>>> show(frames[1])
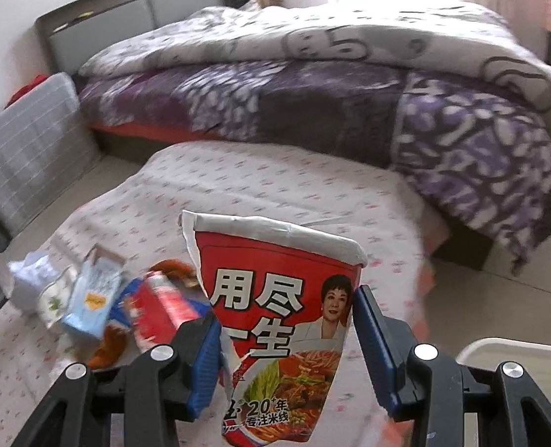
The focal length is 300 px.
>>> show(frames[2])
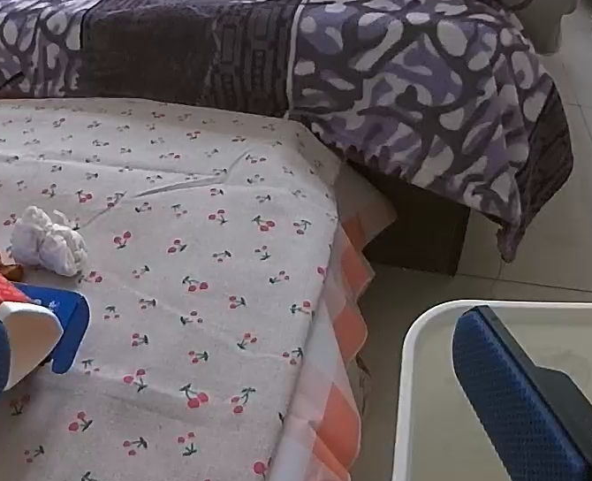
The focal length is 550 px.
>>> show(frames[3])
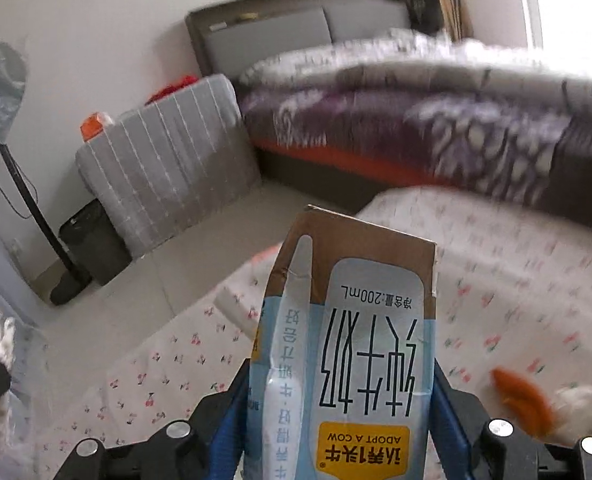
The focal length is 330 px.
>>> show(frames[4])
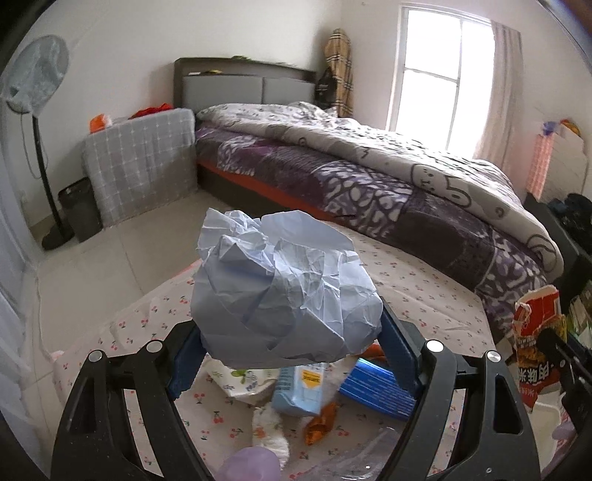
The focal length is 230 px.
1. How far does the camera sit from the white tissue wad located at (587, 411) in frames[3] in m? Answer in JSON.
{"value_m": 0.126}
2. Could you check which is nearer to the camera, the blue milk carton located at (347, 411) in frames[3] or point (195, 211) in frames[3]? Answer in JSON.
{"value": "blue milk carton located at (347, 411) in frames[3]"}
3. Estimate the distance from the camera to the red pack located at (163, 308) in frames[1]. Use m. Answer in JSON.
{"value_m": 0.231}
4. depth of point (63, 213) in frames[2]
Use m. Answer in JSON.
{"value_m": 0.416}
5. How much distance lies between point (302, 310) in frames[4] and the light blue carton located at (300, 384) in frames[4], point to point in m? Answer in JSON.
{"value_m": 0.188}
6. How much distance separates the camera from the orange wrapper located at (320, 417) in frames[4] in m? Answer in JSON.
{"value_m": 0.205}
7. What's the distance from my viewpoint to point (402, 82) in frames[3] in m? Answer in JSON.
{"value_m": 0.744}
